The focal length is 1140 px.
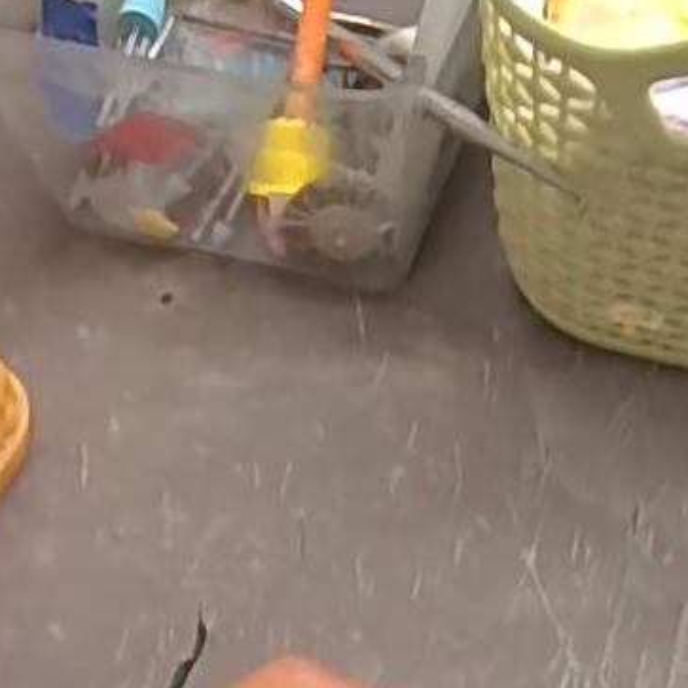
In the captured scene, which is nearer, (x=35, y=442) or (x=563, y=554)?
(x=563, y=554)

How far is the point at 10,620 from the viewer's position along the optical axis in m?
0.214

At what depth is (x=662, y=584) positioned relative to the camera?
0.670 feet

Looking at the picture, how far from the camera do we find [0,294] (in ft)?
0.862

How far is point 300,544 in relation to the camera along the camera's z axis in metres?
0.217

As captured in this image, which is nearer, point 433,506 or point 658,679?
point 658,679

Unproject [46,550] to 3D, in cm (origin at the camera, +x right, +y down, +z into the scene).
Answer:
(-5.7, 4.0, 22.2)

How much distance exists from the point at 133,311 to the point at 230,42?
71 millimetres

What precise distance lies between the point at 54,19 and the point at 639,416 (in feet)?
0.491

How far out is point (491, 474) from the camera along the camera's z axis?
22.1 cm

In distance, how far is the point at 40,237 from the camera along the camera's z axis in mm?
270

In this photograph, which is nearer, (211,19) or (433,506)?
(433,506)

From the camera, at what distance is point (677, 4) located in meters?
0.241

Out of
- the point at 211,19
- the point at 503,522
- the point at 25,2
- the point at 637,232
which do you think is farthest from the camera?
the point at 211,19

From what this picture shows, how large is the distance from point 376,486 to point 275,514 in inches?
0.80

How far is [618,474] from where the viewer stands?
0.219m

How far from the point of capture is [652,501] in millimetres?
215

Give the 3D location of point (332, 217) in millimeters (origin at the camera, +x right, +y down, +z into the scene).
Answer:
(-2, -26, 238)

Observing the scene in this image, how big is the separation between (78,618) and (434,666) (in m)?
0.067

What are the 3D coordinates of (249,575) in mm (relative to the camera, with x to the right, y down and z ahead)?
(-18, 43, 214)

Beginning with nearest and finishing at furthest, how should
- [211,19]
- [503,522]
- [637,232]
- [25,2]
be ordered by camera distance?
1. [637,232]
2. [503,522]
3. [25,2]
4. [211,19]
